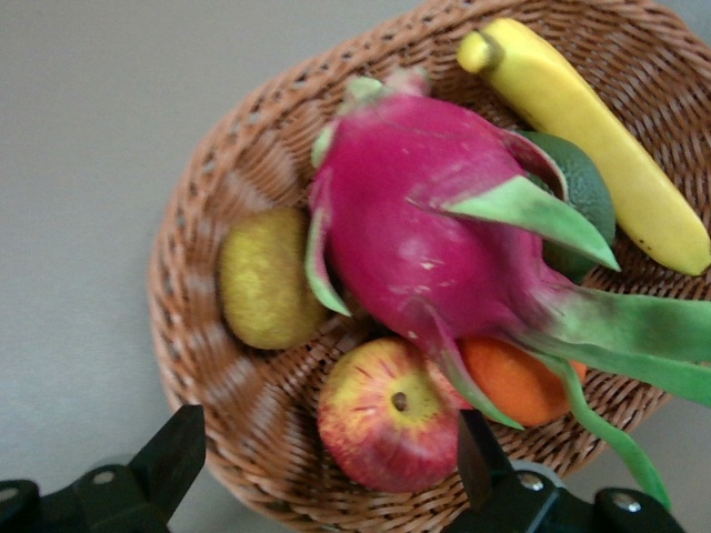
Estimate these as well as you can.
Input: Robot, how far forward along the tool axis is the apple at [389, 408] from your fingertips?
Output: Around 2.2 cm
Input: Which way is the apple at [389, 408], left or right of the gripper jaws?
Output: Right
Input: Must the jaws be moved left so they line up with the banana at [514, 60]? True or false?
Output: False
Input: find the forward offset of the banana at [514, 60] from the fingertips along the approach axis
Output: Around 6.0 cm
